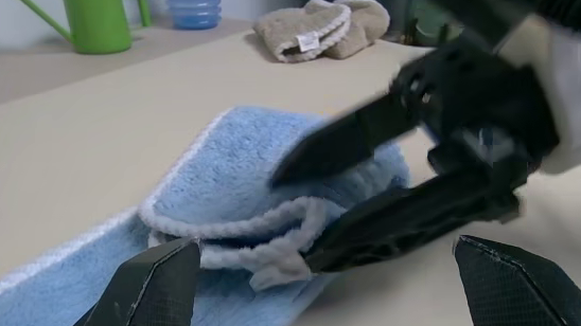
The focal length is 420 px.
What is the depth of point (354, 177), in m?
0.21
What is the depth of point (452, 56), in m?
0.17
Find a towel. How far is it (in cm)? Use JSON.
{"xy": [335, 30], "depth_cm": 53.0}
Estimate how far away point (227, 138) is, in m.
0.24
